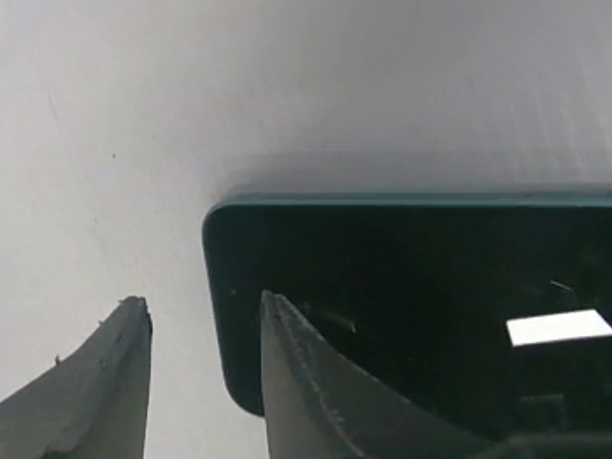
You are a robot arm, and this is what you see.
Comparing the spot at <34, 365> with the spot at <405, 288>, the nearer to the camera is the spot at <405, 288>.
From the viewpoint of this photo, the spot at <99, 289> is 23.8cm away.
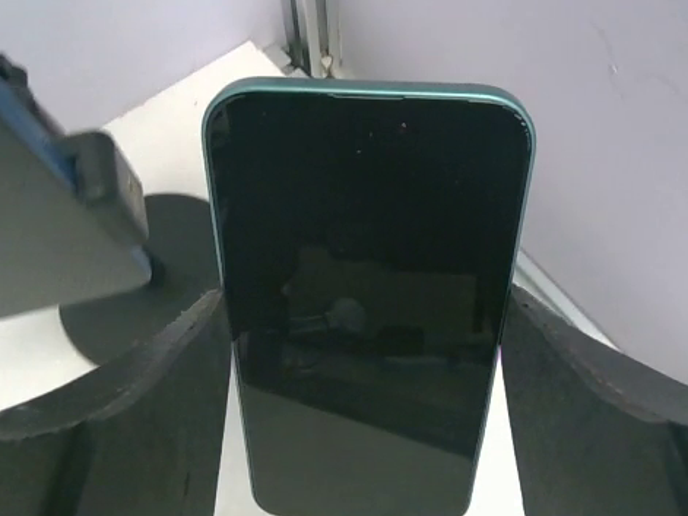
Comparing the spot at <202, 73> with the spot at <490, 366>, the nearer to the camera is the spot at <490, 366>.
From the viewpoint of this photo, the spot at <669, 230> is 26.3cm away.
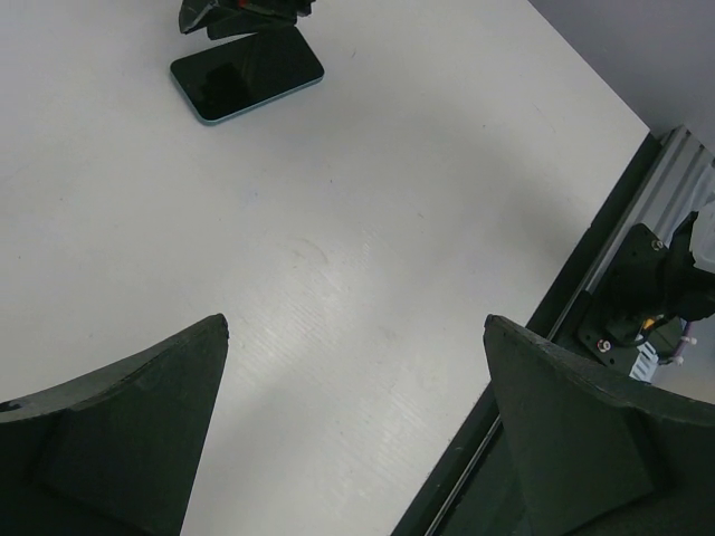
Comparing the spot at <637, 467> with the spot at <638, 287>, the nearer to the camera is the spot at <637, 467>.
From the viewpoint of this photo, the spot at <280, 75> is 44.6cm away.
